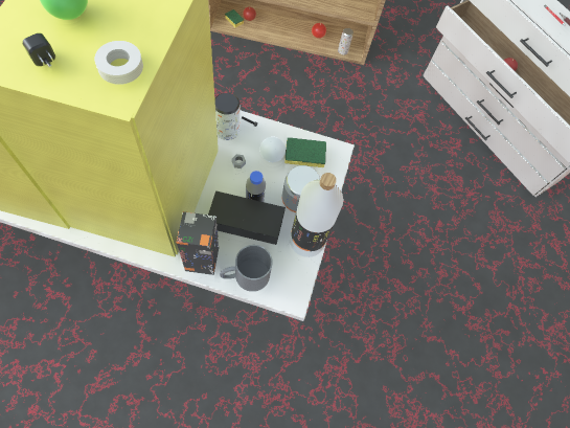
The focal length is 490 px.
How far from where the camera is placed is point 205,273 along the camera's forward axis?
3.748 feet

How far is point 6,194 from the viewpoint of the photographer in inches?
41.12

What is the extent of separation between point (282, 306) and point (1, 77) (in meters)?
0.722

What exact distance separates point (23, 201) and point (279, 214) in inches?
22.51

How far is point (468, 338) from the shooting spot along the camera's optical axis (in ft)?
6.302

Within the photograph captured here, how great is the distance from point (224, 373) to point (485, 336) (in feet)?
3.376

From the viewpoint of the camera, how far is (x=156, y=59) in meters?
0.713

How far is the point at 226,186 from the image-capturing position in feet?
4.092

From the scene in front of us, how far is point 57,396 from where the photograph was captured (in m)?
1.703

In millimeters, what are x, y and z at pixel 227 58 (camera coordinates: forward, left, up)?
(2408, 286, 773)

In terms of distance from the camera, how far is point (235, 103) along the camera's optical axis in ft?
3.972

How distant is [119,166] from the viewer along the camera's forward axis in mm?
798

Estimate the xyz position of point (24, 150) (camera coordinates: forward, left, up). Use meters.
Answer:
(0.838, 0.451, 0.110)

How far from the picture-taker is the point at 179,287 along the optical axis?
190.3 cm

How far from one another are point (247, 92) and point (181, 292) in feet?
3.321

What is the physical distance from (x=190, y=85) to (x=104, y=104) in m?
0.242

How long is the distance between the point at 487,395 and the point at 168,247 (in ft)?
4.580

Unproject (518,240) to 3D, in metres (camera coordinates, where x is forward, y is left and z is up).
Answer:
(2.124, -1.012, -0.114)
